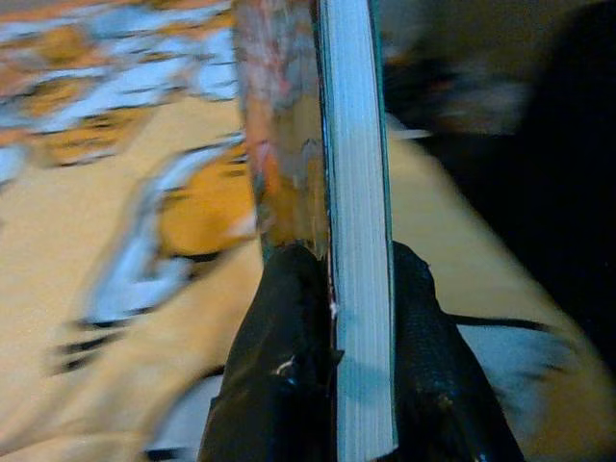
[request] Estimate, in the real 3D scene, the distance from the spot at [33, 234] to the spot at [164, 411]. Report lengths in centimeters. No need to be exact. Say it as you would aloud.
[reply] Twenty-two centimetres
[request] Estimate, in the real 3D scene, the distance from the spot at [100, 183] to the white page block @ [353, 192]. Report lengths in centimeters. No need to be exact. Say it as you would aloud.
[reply] Thirty-eight centimetres
[request] Estimate, in the real 3D scene, the distance from the spot at [338, 84] to the spot at [437, 341]. Report lengths in centimeters. No need to be exact. Say it as you would aloud.
[reply] Five centimetres
[request] Estimate, in the real 3D scene, the distance from the spot at [299, 290] to the spot at [354, 186]. Report lengths in centimeters. No need to be exact. Say it as you would aloud.
[reply] Two centimetres
[request] Guess how far the white page block @ [353, 192] is from the lens. Report lengths in centimeters. No need to be exact. Say it as you would aloud.
[reply] Seven centimetres
[request] Range to the spot at [437, 341], in centimeters? No need to be exact. Say it as you would aloud.
[reply] Six centimetres
[request] Ranking the spot at [100, 183] and the spot at [354, 186] by distance from the camera, which comes out farther?
[reply] The spot at [100, 183]
